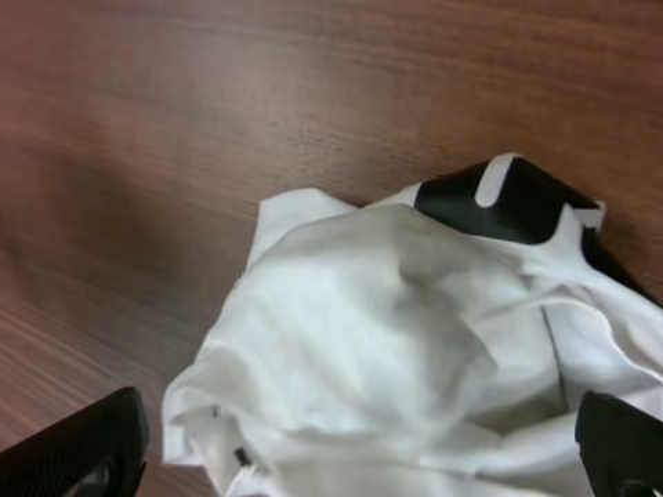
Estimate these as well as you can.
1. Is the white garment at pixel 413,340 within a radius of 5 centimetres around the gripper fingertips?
No
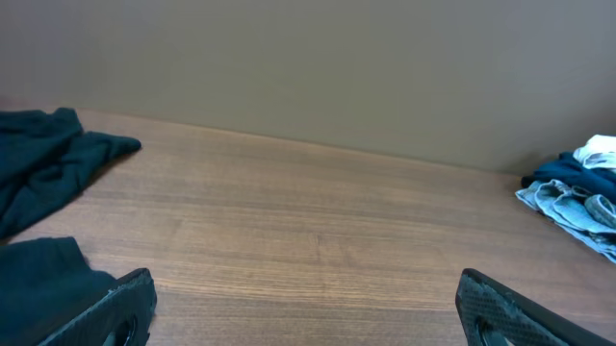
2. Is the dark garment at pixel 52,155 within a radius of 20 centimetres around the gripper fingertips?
No
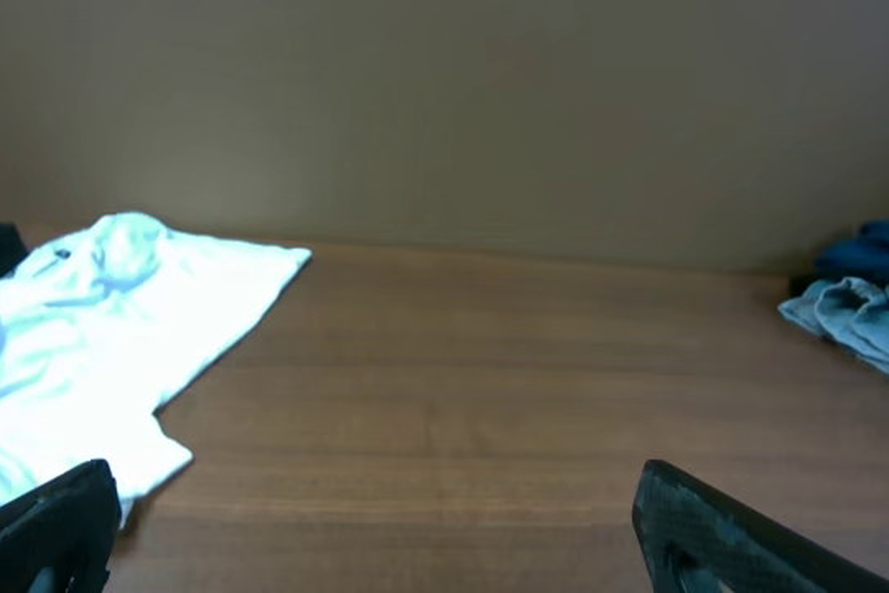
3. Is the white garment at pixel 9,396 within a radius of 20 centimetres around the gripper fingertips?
No
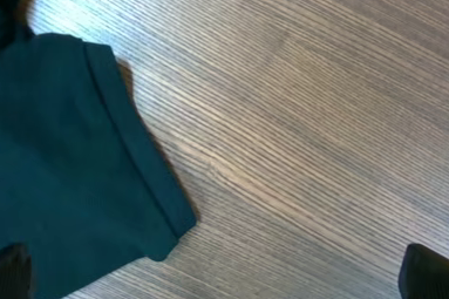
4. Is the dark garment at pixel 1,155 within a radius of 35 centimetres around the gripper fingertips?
Yes
